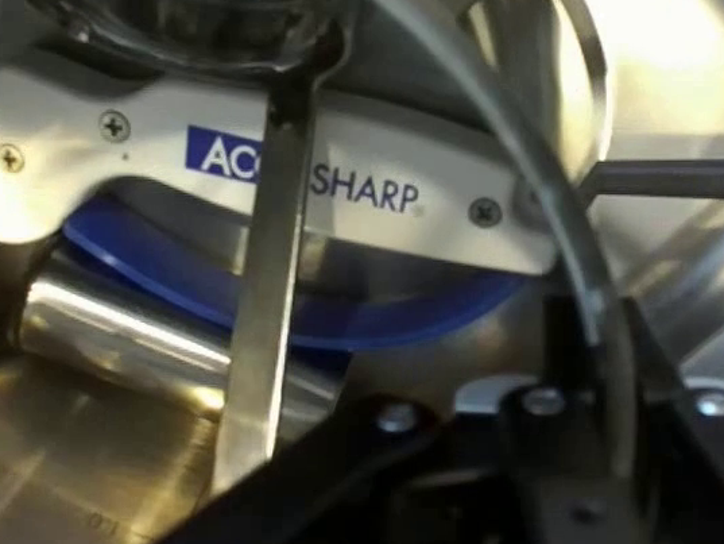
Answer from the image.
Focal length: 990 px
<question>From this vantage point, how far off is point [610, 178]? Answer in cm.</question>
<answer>about 25.7 centimeters</answer>
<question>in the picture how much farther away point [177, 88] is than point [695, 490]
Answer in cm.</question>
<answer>about 6.5 centimeters</answer>
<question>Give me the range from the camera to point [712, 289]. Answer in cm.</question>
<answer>about 30.3 centimeters</answer>
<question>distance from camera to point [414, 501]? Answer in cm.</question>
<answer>about 11.5 centimeters</answer>
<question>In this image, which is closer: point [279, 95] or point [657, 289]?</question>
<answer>point [279, 95]</answer>
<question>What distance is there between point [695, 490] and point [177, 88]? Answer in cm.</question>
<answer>about 11.6 centimeters</answer>
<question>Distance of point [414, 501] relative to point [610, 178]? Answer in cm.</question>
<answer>about 16.2 centimeters</answer>
